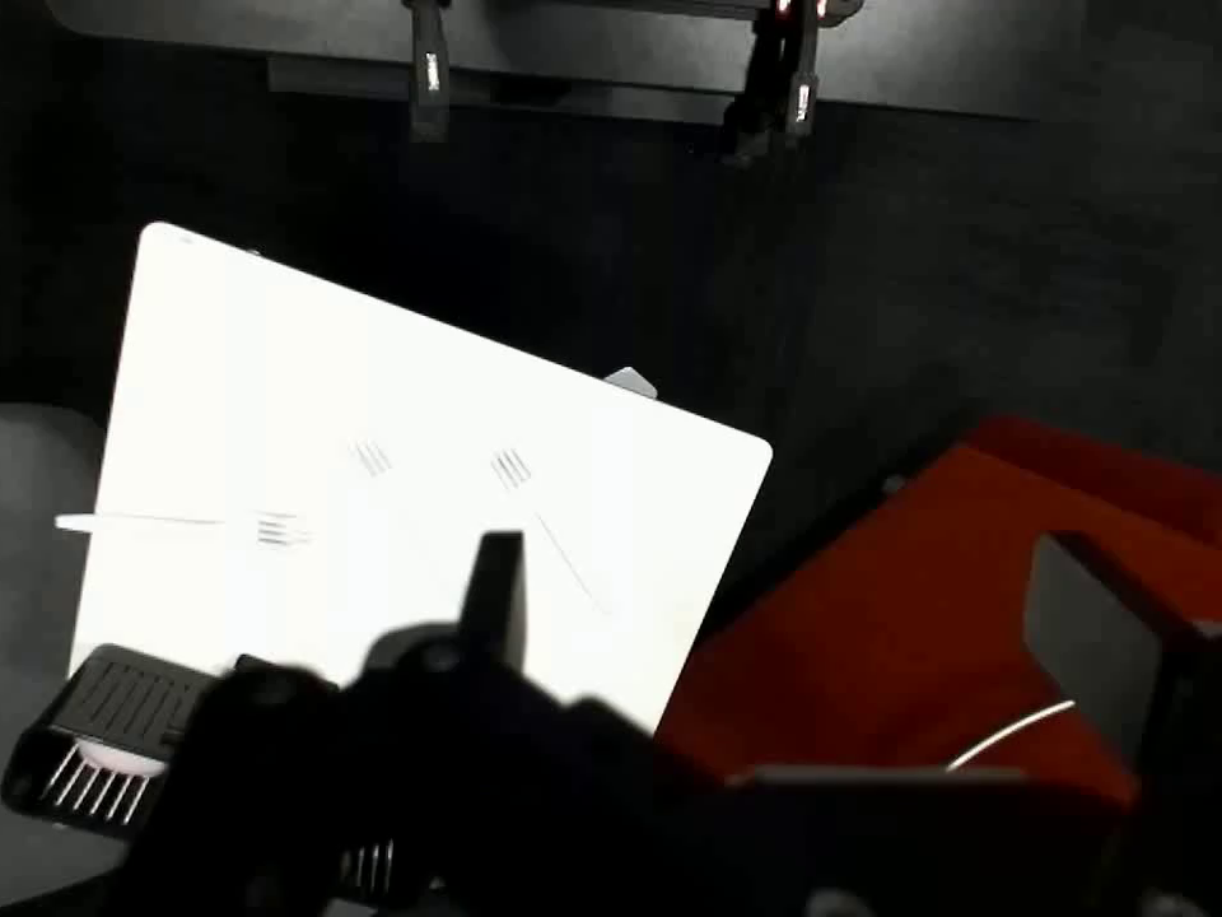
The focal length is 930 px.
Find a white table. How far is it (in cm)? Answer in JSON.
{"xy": [211, 383], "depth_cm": 61.8}
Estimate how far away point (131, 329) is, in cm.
60.1
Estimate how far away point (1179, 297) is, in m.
1.734
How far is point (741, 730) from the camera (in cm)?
118.9
